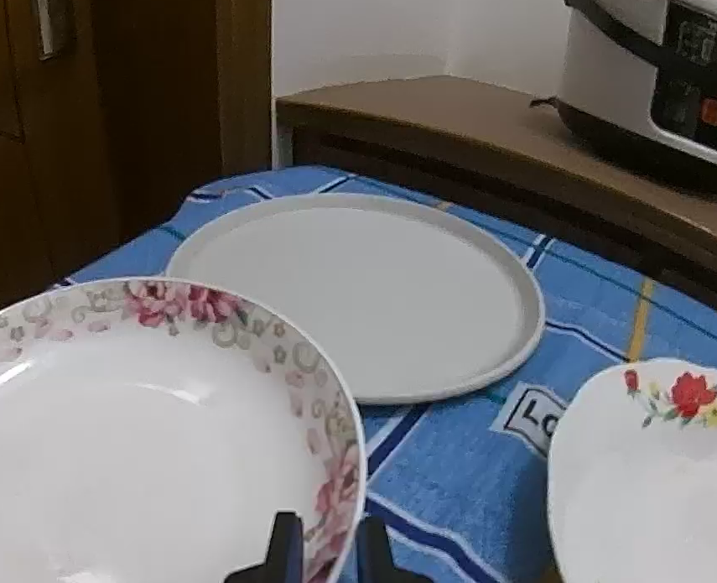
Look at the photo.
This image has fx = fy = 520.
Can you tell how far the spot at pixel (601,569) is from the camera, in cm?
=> 12.9 cm
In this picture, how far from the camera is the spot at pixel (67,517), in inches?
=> 5.2 in
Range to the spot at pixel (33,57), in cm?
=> 42.8 cm
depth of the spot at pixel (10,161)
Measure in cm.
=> 44.9 cm
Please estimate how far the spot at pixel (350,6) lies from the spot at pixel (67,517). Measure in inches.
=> 22.2 in
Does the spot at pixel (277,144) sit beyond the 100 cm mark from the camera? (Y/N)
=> N
